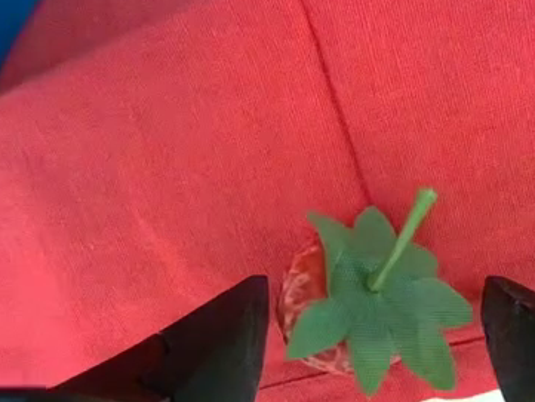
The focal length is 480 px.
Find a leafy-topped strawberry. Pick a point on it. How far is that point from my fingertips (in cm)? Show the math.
Where the fingertips would meet: pixel (378, 297), depth ≈ 11.0 cm
Leafy-topped strawberry: pixel (366, 298), depth ≈ 9.4 cm
Forward = object depth − fingertip depth = 9.4 − 11.0 = -1.6 cm
Right of the fingertips ≈ -0.4 cm
Down from the fingertips ≈ -0.2 cm
Distance = √(forward² + right² + down²) = √((-1.6)² + (-0.4)² + (-0.2)²) = 1.7 cm
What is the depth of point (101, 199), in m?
0.113
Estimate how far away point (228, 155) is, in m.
0.109
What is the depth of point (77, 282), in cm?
11.9
